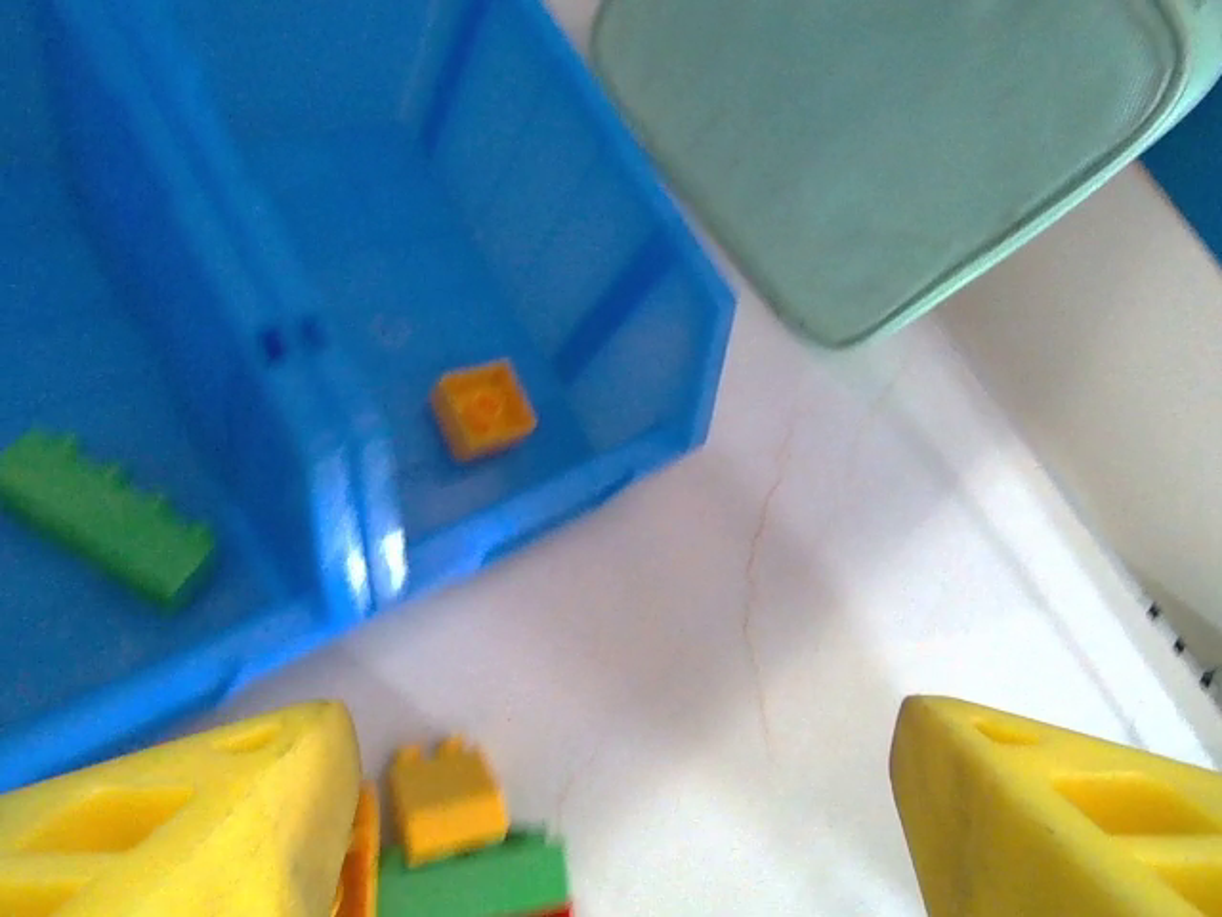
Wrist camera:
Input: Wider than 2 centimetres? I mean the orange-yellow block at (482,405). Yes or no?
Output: Yes.
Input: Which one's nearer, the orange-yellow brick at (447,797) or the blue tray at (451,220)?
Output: The orange-yellow brick.
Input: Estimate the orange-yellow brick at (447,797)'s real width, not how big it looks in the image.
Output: 3.3 centimetres.
